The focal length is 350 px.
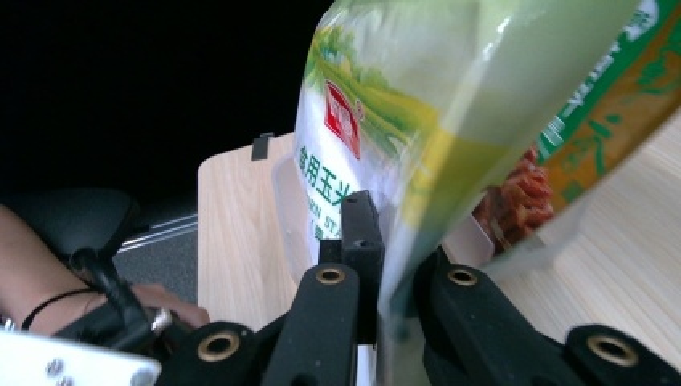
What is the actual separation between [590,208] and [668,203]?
70 millimetres

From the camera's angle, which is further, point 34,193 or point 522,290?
point 34,193

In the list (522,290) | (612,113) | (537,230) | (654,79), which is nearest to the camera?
(654,79)

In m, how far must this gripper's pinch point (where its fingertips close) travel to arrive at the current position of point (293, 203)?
0.21

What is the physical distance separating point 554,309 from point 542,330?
0.02 metres

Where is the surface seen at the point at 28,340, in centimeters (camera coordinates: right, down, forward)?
(-11.4, 5.4, 12.7)

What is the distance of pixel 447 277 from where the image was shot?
0.07 m

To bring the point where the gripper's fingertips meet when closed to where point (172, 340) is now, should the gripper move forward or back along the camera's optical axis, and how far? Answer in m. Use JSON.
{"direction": "forward", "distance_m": 0.062}

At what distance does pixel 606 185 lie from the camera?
0.36 m

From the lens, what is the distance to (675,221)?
0.32 m

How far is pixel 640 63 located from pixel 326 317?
238mm

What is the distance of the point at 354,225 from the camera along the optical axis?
8.3 cm

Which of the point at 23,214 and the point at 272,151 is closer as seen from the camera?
the point at 23,214

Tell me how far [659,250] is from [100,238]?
516 millimetres

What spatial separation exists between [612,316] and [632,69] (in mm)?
190

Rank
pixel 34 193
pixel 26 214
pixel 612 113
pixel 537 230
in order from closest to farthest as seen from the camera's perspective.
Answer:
1. pixel 612 113
2. pixel 537 230
3. pixel 26 214
4. pixel 34 193

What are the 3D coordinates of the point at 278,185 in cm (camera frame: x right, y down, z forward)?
(-5.2, -0.6, 29.8)

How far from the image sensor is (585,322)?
27.5 centimetres

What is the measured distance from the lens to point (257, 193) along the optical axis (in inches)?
16.64

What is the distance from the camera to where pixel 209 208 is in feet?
1.37

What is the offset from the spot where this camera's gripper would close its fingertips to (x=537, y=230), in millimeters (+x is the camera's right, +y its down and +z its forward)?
(129, 20, 131)

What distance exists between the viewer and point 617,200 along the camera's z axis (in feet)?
1.13

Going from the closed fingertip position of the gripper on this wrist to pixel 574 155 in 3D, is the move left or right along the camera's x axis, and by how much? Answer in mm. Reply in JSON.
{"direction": "right", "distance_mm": 144}

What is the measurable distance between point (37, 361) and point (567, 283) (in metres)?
0.35

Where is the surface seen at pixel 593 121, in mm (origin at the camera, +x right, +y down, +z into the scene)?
(161, -45, 221)

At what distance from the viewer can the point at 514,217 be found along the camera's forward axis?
266 millimetres

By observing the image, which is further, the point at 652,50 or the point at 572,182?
the point at 572,182
